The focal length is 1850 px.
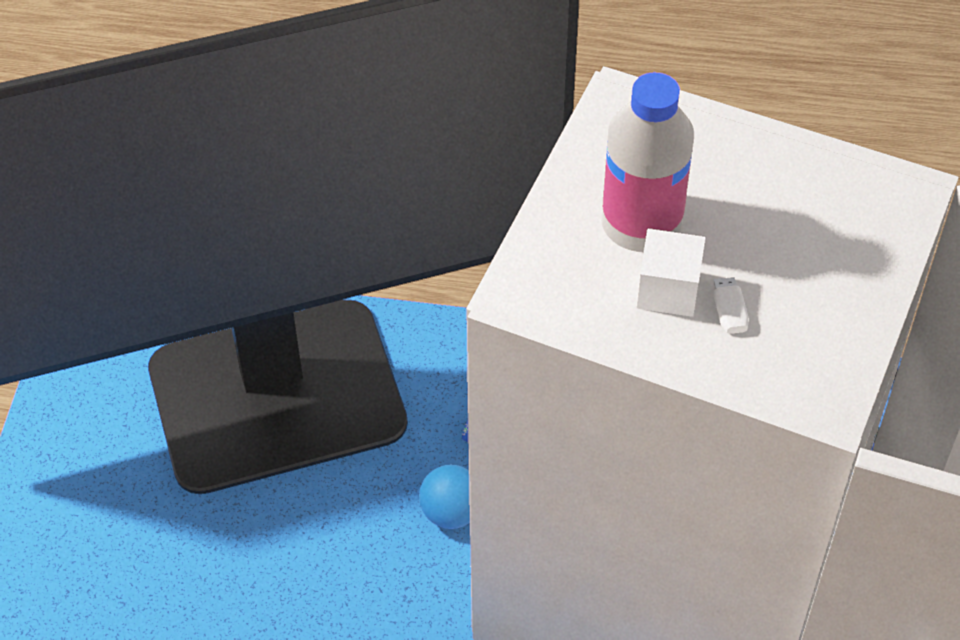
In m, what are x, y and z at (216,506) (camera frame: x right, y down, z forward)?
(-0.238, 0.169, 1.672)

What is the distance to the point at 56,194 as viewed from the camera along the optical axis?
142.7 cm

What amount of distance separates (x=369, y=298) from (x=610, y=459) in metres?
0.582

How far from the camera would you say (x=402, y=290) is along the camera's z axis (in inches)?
103.22

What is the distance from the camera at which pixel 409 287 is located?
262.5 cm

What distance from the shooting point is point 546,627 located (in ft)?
4.976

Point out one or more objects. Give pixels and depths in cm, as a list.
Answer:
- bottle (647,163): 116.8 cm
- ball (446,496): 161.6 cm

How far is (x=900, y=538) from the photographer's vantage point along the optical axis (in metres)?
1.191

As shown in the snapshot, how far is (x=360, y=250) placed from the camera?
5.241ft

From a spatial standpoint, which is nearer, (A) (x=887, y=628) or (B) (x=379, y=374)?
(A) (x=887, y=628)

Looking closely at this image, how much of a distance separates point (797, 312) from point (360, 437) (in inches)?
23.46

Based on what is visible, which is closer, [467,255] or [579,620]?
[579,620]

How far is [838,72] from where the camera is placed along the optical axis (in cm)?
286.5

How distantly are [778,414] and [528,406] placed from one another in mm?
184

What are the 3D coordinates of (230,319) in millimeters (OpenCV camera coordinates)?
(-218, 0, 1618)

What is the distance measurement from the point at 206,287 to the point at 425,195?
202 mm

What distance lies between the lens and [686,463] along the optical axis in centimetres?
123.7

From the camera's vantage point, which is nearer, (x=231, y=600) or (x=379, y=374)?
(x=231, y=600)
